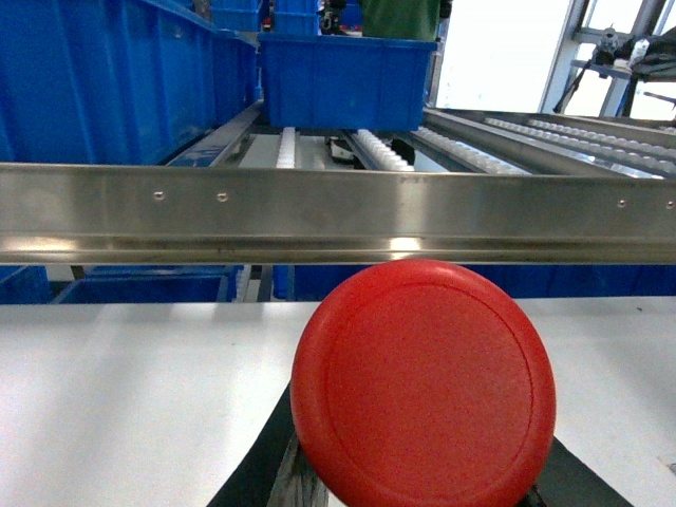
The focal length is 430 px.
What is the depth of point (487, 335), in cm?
6.5
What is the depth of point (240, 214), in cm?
40.5
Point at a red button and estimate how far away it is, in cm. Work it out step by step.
Location: (424, 386)
Edges: (290, 383), (554, 383)
Apparent span = 554 − 290 = 264 px
True span ≈ 3.9 cm
Depth = focal length × true span / apparent span = 430 × 3.9 / 264 = 6.4 cm
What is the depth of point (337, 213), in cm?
41.3
